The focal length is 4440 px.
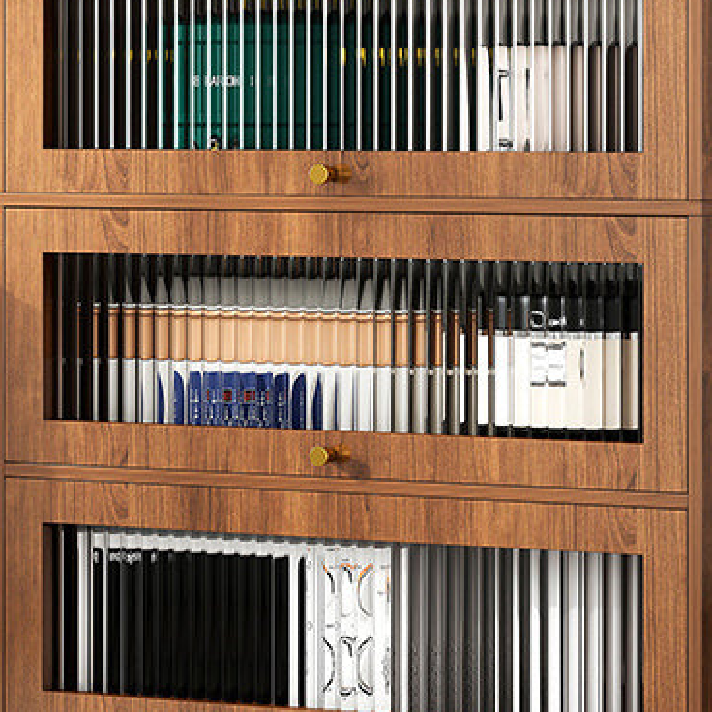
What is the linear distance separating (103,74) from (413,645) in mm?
953

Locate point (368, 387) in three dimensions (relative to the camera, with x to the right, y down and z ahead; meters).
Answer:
(0.02, 0.04, 6.18)

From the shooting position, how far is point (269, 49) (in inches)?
246

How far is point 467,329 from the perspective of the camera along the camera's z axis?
6090 mm

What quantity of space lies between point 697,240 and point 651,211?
86 millimetres

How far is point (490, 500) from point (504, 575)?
0.42 ft

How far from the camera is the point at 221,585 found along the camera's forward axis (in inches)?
249

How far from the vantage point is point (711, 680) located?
5.85 meters

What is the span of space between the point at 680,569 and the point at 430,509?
41 centimetres

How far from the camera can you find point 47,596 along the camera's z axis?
6.44 m

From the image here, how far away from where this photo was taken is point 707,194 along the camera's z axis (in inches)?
228

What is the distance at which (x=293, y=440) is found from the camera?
618cm

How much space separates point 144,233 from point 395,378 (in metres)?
0.44

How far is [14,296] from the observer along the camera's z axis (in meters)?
6.43

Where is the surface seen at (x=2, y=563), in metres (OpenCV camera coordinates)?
(-0.51, 0.30, 6.46)

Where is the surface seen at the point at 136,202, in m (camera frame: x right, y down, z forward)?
(-0.31, -0.22, 6.31)

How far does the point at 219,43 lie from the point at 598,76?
2.12 ft

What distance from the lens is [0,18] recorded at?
6435 millimetres
